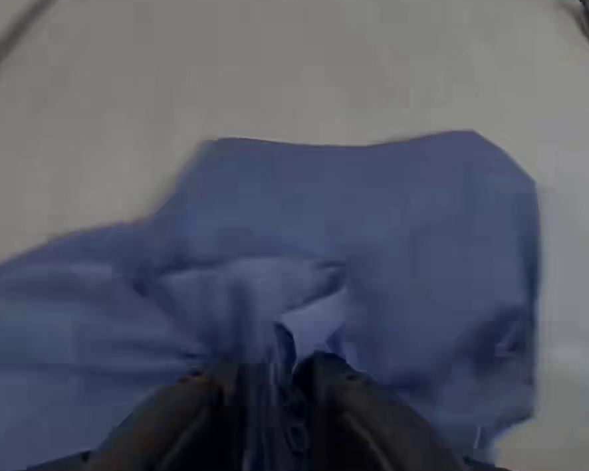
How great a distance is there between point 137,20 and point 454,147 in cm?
22.2

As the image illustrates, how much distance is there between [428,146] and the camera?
0.688ft

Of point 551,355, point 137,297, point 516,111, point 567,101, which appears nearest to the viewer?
point 137,297

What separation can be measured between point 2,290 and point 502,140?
0.314 m

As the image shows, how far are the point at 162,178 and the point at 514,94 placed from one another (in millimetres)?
299

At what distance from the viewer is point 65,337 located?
135mm

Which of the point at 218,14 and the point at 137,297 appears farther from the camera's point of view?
the point at 218,14

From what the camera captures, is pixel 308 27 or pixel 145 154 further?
pixel 308 27

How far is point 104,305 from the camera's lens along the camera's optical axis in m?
0.141

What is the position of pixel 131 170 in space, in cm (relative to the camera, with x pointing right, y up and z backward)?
(-7.5, 2.9, -16.1)

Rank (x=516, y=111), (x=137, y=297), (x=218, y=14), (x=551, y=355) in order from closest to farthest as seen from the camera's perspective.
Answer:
(x=137, y=297) → (x=551, y=355) → (x=218, y=14) → (x=516, y=111)

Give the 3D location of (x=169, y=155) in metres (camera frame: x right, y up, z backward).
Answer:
(-0.059, 0.037, -0.169)

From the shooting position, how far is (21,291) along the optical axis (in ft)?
0.446

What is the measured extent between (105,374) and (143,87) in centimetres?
14.6

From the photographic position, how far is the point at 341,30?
253 mm

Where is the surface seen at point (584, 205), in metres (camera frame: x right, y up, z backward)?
(0.227, 0.017, -0.240)

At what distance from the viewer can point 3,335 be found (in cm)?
13.0

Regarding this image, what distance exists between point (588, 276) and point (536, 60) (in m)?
0.273

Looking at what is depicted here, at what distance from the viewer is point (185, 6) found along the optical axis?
0.227m

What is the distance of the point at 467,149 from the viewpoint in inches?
8.43

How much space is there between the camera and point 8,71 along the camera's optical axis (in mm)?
167

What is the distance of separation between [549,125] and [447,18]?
14.7 cm

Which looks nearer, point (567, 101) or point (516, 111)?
point (516, 111)
